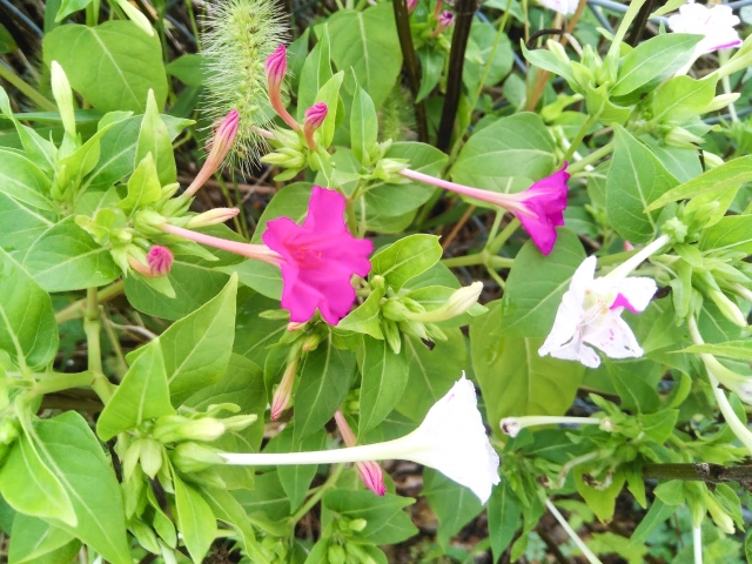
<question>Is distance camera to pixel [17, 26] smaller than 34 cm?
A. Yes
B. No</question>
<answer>A</answer>
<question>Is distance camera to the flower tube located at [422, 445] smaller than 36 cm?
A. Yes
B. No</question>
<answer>A</answer>
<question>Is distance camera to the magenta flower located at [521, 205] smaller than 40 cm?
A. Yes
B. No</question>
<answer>A</answer>
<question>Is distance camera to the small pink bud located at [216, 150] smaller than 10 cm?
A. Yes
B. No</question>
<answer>B</answer>
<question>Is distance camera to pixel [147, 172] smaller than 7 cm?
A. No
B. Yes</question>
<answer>A</answer>
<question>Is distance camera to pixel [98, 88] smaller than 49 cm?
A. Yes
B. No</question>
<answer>A</answer>
